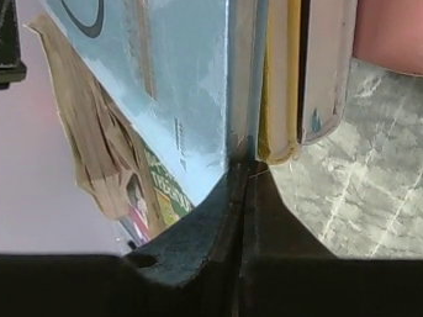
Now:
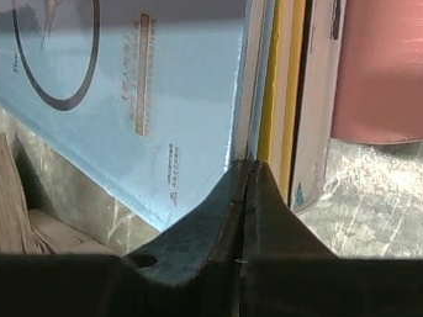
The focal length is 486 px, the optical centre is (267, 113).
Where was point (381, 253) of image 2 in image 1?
[422, 165]
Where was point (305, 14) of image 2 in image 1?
out of view
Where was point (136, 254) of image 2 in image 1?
on the gripper
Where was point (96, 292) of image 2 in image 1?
on the gripper
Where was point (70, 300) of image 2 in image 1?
on the gripper
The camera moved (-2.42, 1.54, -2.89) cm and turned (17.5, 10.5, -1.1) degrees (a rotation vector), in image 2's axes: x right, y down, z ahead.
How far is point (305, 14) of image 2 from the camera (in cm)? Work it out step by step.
Same point in image 1: out of view, so can't triangulate
Depth ~ 14.9 cm
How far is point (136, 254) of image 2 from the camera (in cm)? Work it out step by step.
Same point in image 1: it moves with the camera, so can't triangulate
Depth ~ 7.9 cm
